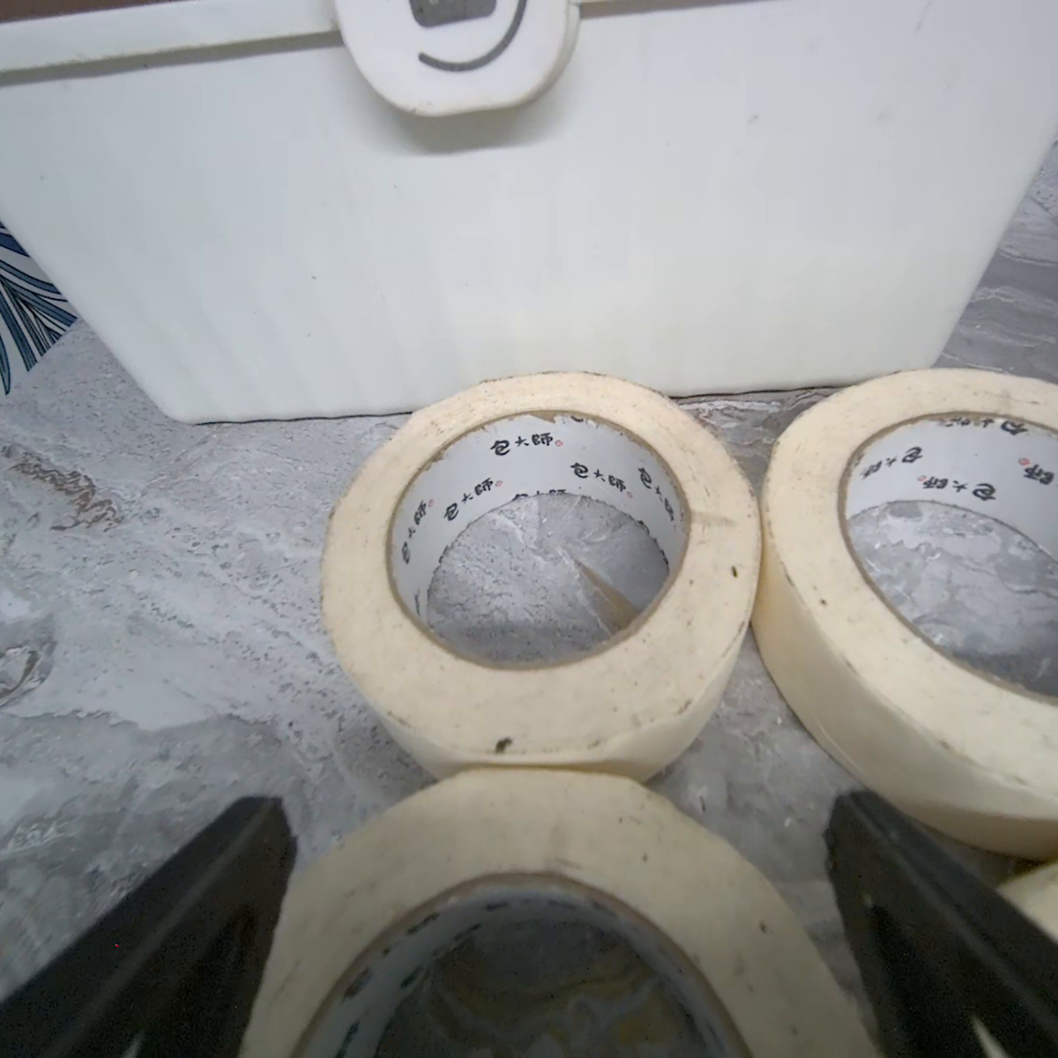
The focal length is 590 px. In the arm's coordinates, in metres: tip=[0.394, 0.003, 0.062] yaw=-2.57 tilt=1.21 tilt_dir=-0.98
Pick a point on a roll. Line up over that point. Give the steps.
Roll: at (547, 881)
Where the gripper would land: (565, 860)
Offset right in the image ≈ -0.004 m
Offset up in the image ≈ -0.004 m
Image right, in the arm's axes = (cos(yaw), sin(yaw)) = (cos(-2.57), sin(-2.57)) = (-0.841, -0.541)
Image up, in the arm's axes = (-sin(yaw), cos(yaw)) = (0.541, -0.841)
Move = offset right · image right + offset up · image up = -0.004 · (-0.841, -0.541) + (-0.004) · (0.541, -0.841) = (0.001, 0.006) m
Goal = tip + move = (0.394, 0.003) + (0.001, 0.006) = (0.395, 0.009) m
Length of the move = √(0.001² + 0.006²) = 0.006 m
Lined up to begin with (within 0.02 m)? 0.006 < 0.02, so yes
